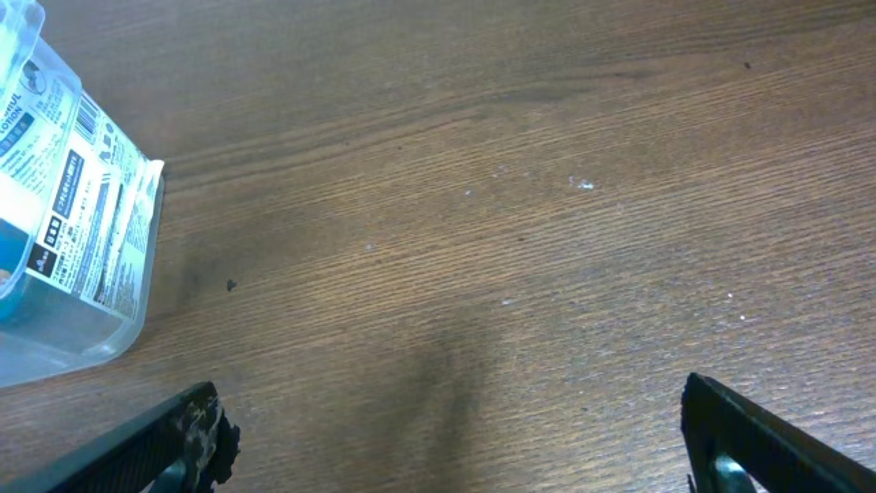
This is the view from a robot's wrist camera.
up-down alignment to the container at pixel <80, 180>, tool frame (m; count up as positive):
0.021
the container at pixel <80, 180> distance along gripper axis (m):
0.100
